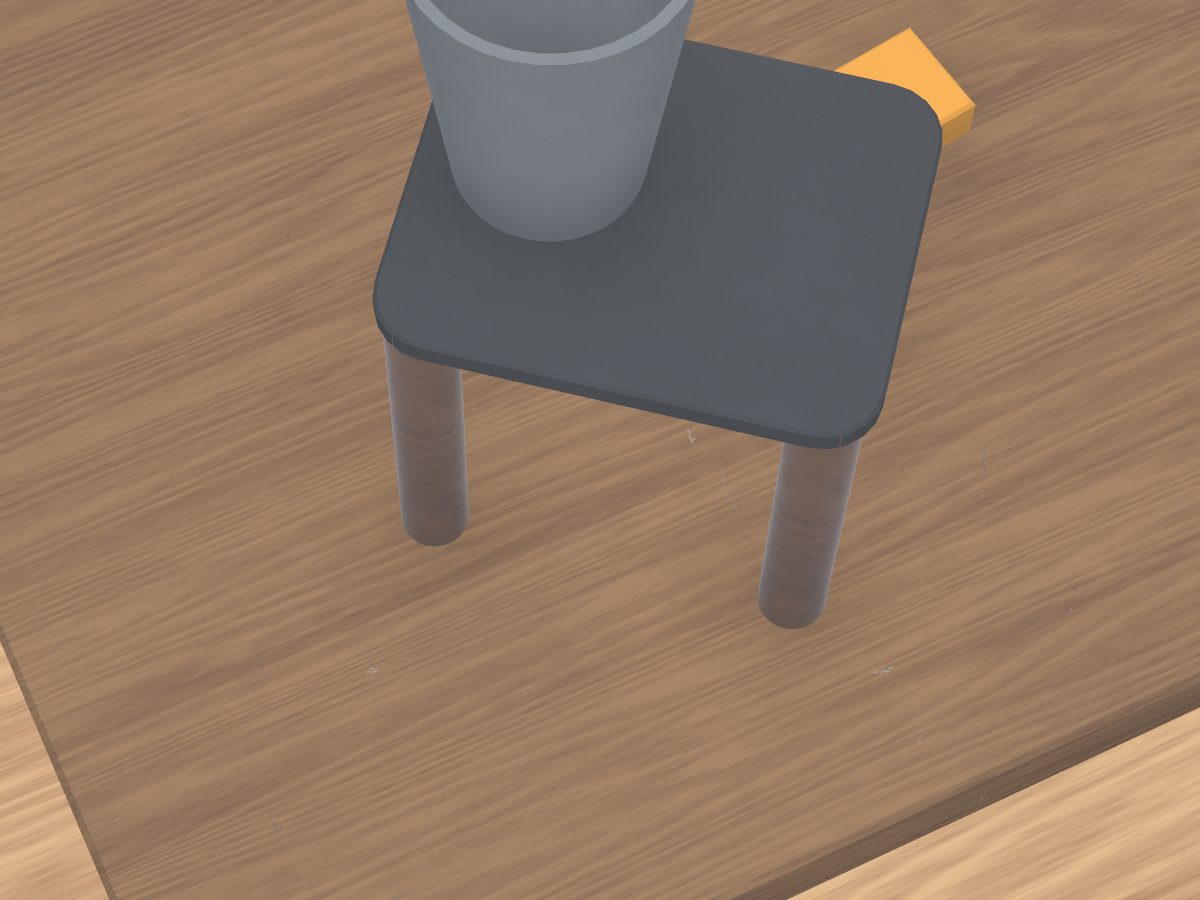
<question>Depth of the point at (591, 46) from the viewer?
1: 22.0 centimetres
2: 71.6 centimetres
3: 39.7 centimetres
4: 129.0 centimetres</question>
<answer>2: 71.6 centimetres</answer>
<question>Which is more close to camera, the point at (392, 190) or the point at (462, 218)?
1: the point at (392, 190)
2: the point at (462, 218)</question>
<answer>2: the point at (462, 218)</answer>
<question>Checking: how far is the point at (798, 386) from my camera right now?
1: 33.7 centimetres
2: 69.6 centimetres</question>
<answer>2: 69.6 centimetres</answer>
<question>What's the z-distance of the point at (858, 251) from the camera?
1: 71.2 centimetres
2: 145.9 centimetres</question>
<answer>1: 71.2 centimetres</answer>
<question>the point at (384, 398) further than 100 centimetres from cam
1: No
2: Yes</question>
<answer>1: No</answer>
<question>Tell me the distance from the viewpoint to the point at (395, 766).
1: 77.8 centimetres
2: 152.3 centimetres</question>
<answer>1: 77.8 centimetres</answer>
